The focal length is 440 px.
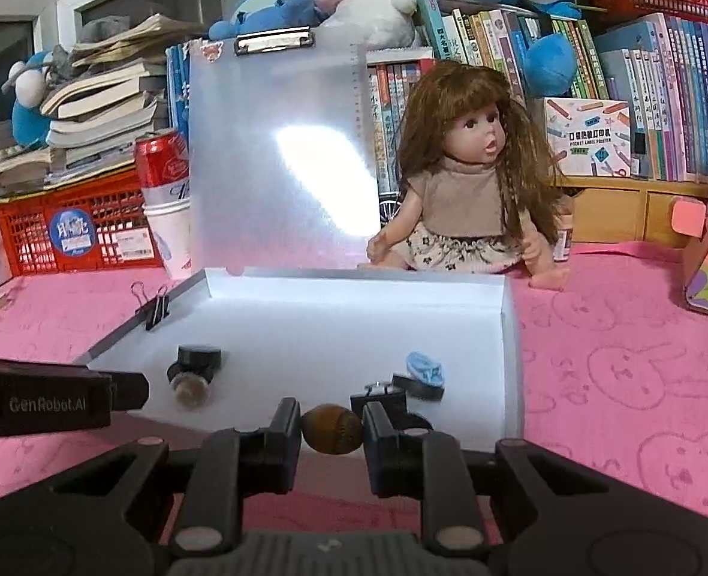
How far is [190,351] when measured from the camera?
0.311 meters

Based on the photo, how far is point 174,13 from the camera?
0.695m

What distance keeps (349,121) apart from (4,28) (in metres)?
0.763

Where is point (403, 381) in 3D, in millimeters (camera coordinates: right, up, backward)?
(30, -56, -265)

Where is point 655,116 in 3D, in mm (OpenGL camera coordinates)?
(392, 224, -451)

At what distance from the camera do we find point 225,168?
50.9 cm

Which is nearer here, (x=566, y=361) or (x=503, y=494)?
(x=503, y=494)

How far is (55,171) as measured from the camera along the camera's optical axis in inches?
21.58

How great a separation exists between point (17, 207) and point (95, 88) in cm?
27.9

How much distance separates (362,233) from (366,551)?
18.09 inches

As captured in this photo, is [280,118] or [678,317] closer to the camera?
[678,317]

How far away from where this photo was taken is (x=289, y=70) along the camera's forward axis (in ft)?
1.644

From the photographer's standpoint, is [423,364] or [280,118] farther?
[280,118]

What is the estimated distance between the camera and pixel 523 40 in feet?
1.634

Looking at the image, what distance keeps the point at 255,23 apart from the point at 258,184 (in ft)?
0.779

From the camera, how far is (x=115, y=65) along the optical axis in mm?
506

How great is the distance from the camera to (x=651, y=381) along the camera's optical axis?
0.266 meters
